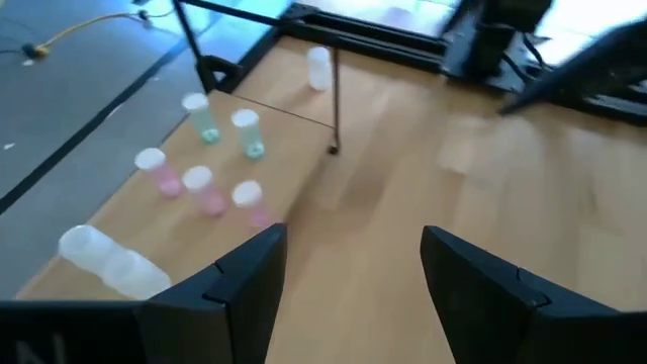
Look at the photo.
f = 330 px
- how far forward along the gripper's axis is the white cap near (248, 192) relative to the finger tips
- 18.3 cm.
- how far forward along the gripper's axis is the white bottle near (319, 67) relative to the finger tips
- 43.9 cm.
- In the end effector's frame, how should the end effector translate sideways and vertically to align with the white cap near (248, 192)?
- Left 8.3 cm and down 5.4 cm.
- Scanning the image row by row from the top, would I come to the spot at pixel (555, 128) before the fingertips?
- Yes.
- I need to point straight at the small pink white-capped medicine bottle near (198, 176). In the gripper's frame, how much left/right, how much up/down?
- Left 13.4 cm and down 4.4 cm.
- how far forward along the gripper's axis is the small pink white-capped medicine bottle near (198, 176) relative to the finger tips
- 20.2 cm.
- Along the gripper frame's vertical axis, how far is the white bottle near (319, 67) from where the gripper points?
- Up 5.4 cm.
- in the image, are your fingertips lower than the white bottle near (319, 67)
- Yes.
